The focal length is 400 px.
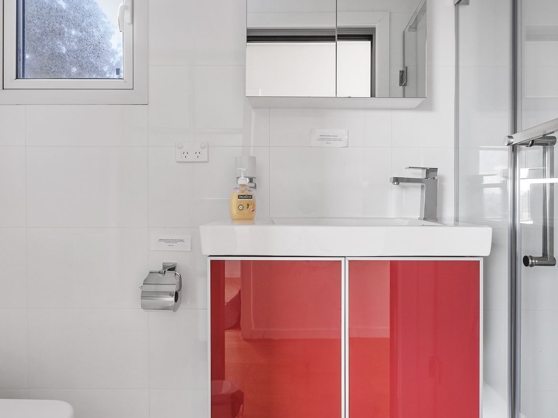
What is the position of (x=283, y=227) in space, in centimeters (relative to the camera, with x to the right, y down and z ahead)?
(1, 5, 108)

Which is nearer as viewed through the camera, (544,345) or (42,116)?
(544,345)

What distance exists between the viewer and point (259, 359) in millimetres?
1101

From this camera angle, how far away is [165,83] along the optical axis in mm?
1476

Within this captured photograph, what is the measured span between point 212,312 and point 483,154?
0.94m

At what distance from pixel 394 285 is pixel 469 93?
2.39ft

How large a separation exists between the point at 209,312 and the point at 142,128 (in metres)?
0.75

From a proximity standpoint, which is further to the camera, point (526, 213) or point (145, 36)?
point (145, 36)

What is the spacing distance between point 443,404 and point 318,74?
105cm

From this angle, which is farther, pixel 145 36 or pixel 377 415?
pixel 145 36

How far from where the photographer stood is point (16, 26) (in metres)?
1.54

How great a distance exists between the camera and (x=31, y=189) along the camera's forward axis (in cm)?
150

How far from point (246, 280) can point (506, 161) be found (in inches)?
31.4

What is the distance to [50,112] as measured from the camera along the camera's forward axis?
4.91 ft

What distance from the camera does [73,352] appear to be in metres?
1.50

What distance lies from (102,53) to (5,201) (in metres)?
0.65

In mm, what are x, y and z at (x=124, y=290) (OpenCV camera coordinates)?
(-557, 296, 1491)

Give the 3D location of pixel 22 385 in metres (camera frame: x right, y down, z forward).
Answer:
(-0.93, 0.64, 1.51)

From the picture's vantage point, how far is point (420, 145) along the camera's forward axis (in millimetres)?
1437

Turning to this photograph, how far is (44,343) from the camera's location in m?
1.50

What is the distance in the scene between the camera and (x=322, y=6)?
1.32 m
